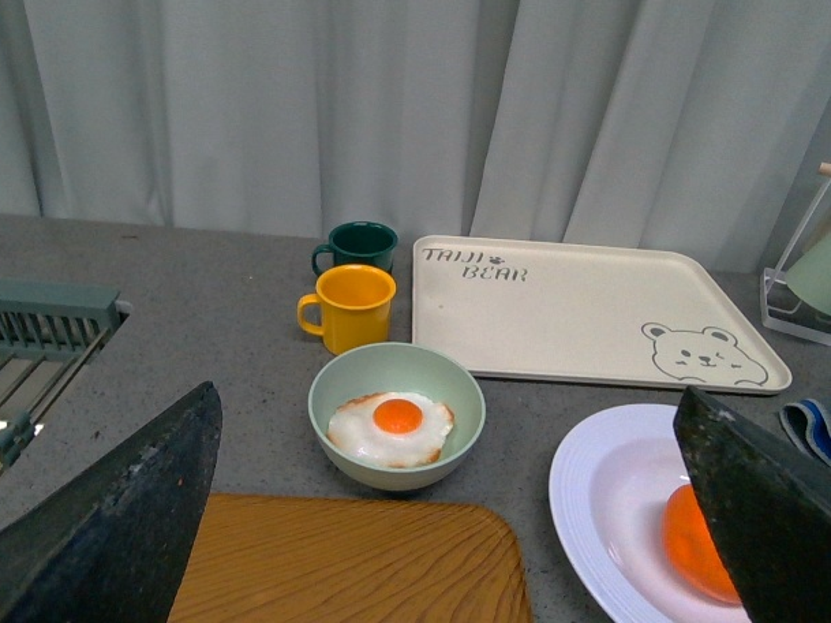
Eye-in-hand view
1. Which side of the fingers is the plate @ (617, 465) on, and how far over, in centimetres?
16.3 cm right
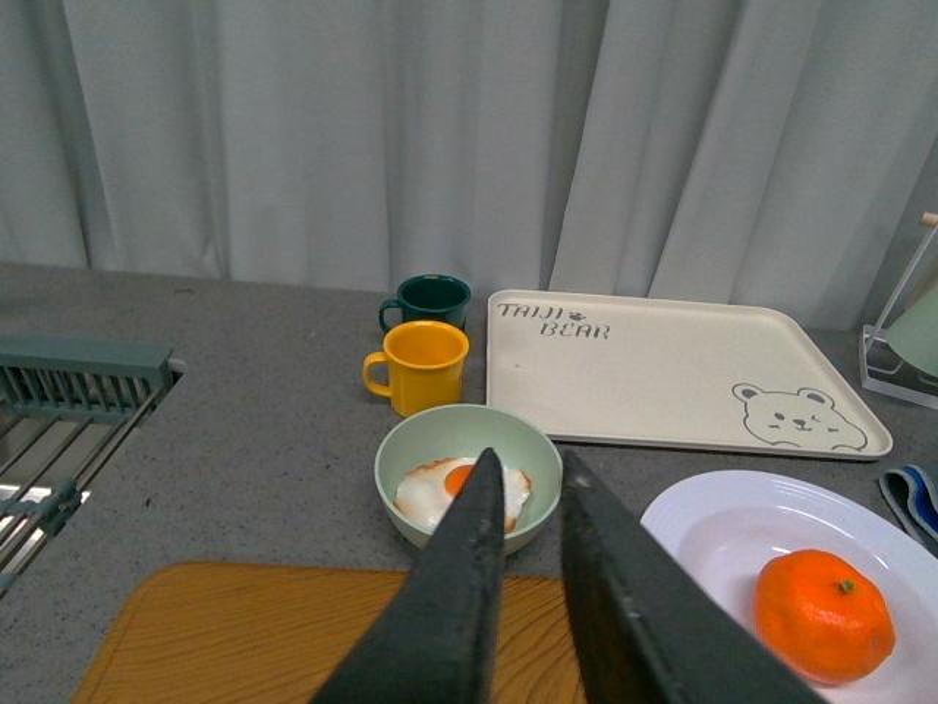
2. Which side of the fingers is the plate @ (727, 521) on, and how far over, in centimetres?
18.4 cm right
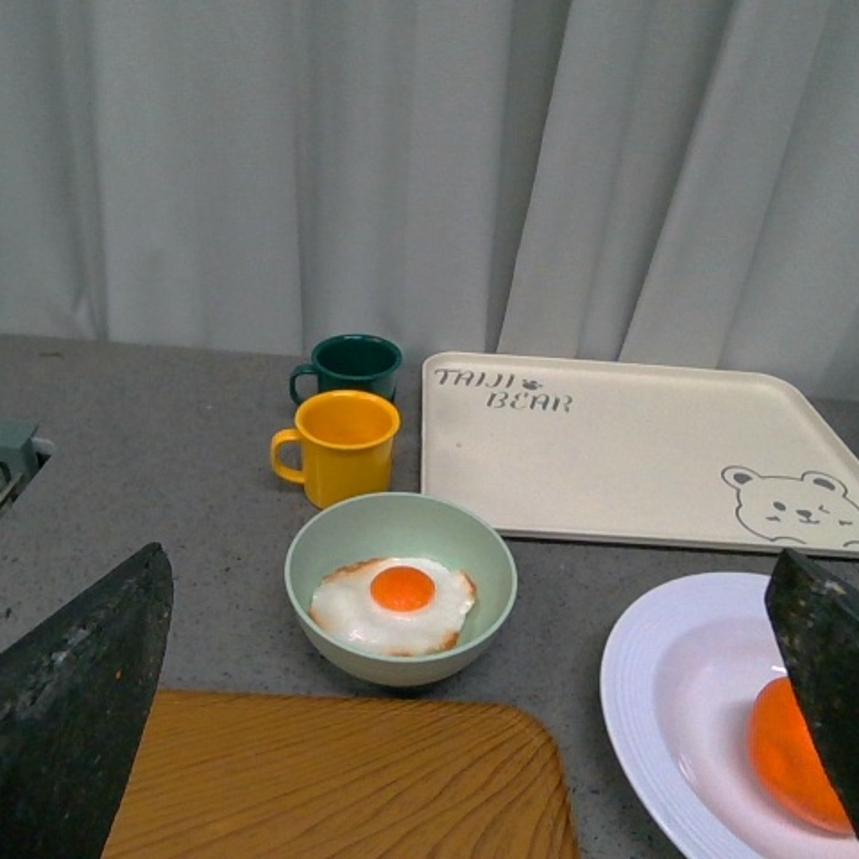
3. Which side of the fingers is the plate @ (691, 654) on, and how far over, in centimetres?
16.3 cm right
